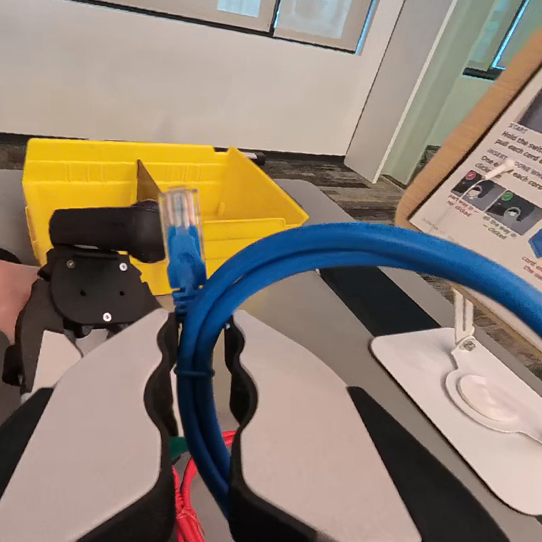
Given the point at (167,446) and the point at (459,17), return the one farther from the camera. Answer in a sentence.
The point at (459,17) lies farther out.
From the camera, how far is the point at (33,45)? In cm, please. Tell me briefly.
237.1 centimetres from the camera.
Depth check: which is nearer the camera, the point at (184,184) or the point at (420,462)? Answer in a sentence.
I'd say the point at (420,462).
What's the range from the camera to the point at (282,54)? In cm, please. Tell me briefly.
Close to 314.9 centimetres.
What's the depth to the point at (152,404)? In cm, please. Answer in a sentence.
Its depth is about 8.6 centimetres.
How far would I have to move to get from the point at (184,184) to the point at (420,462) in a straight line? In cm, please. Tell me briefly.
~60.0 centimetres
